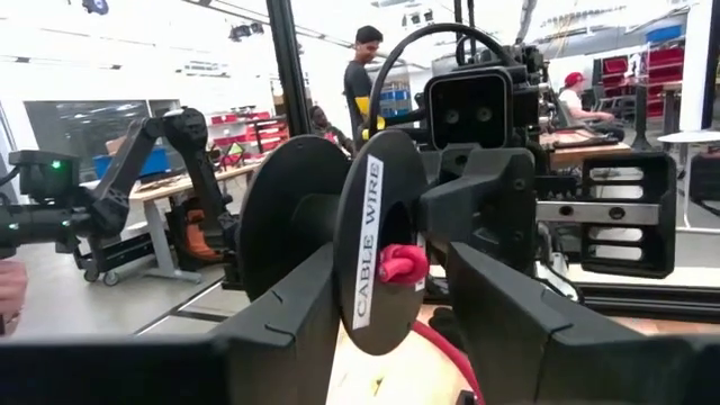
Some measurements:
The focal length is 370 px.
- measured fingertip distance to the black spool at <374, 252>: 0.010 m
